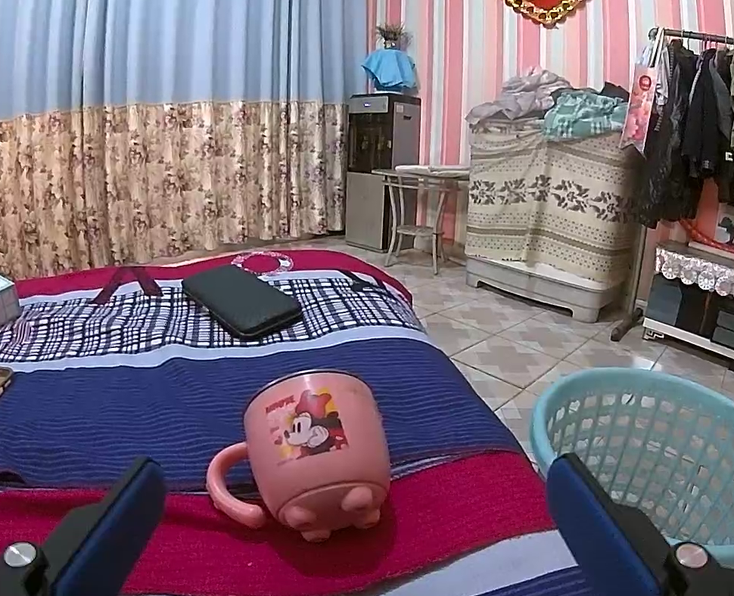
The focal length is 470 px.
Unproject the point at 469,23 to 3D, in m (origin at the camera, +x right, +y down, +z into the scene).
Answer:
(0.640, -1.702, 2.482)

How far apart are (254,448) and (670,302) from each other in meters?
2.002

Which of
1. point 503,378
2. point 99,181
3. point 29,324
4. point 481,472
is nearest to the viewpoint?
point 481,472

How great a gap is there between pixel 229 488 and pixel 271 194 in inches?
112.34

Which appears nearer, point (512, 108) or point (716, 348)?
point (716, 348)

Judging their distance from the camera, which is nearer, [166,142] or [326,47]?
[166,142]

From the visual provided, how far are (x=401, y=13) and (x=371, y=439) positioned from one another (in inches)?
130.79

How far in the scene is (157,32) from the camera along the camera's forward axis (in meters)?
2.116

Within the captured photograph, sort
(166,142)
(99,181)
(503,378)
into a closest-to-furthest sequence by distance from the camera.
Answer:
(503,378)
(99,181)
(166,142)

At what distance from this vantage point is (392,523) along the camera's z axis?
24.2cm

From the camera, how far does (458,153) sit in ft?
9.202

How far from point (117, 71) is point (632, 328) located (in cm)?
289.1

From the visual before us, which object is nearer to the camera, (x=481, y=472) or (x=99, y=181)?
(x=481, y=472)

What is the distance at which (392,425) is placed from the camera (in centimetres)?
32.5

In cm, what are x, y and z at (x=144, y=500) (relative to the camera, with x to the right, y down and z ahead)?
(-4.9, 4.4, 8.7)

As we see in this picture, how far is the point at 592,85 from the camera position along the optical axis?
6.788ft

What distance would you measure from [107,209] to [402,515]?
2.554 meters

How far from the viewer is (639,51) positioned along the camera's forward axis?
1817 mm

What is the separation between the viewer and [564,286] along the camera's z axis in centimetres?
197.8

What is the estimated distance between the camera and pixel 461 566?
0.689ft

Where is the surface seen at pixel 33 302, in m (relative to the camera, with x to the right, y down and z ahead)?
(-0.438, 0.001, 0.501)

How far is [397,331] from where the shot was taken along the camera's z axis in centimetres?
46.5

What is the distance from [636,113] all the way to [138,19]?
2.504 m
